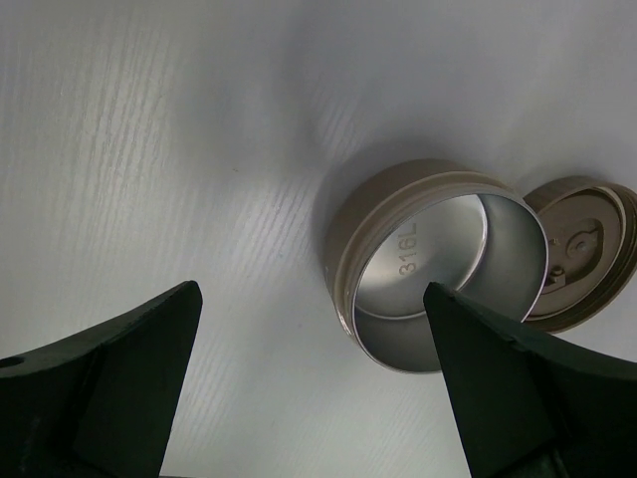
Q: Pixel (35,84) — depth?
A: 0.163 m.
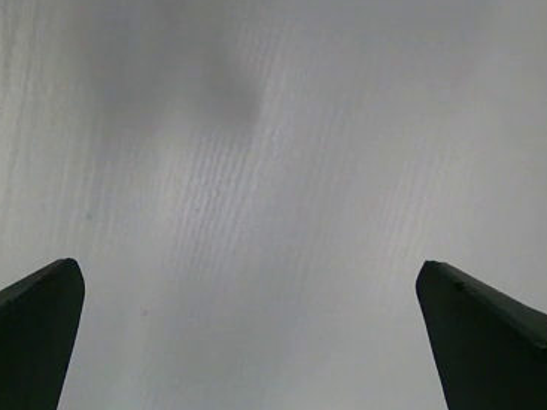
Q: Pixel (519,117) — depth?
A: 0.277 m.
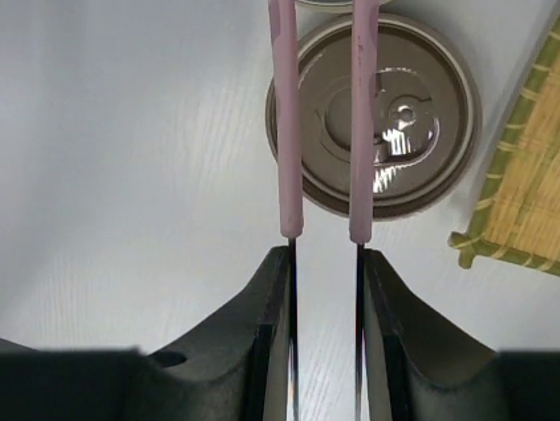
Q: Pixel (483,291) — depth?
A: 0.322 m.
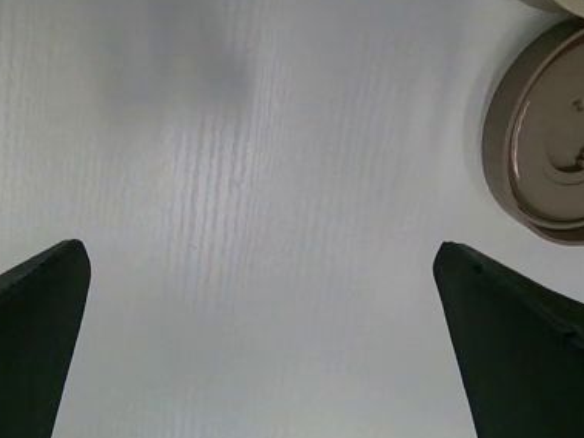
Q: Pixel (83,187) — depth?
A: 0.249 m.
